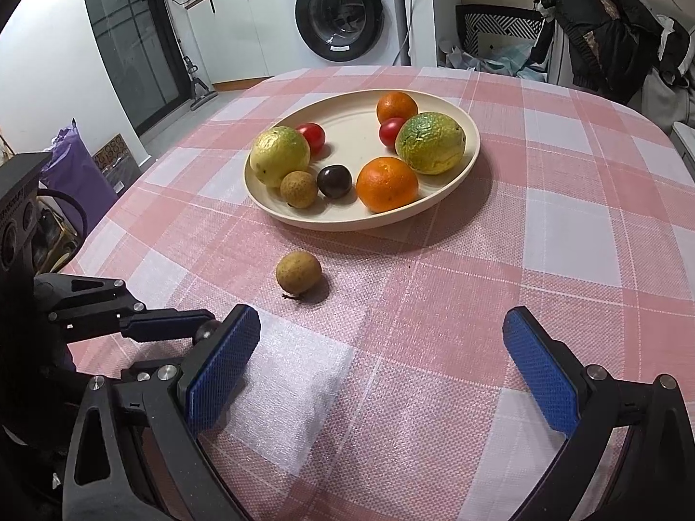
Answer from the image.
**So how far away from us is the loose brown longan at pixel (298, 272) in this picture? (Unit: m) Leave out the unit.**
0.162

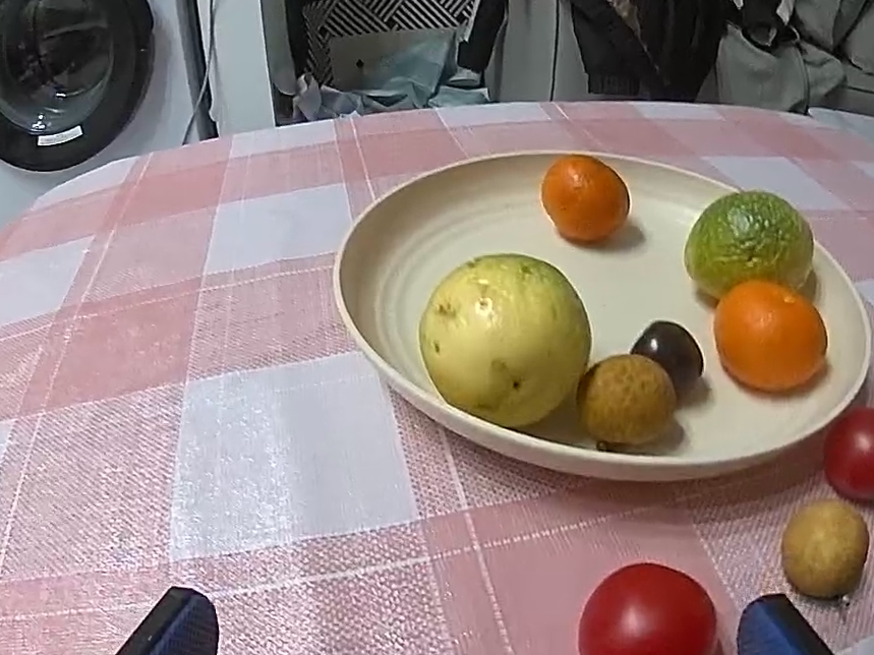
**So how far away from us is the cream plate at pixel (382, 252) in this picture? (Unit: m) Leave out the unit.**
0.279

